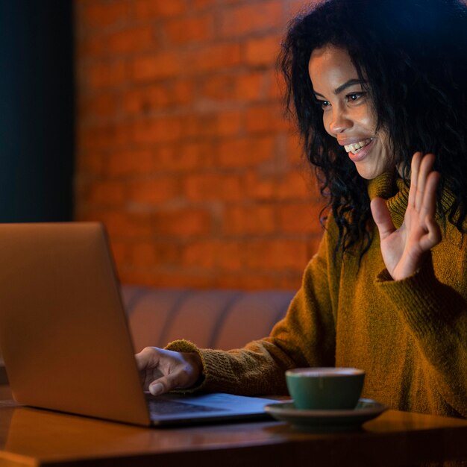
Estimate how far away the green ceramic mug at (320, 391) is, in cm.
193.2
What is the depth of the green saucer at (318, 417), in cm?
191.9
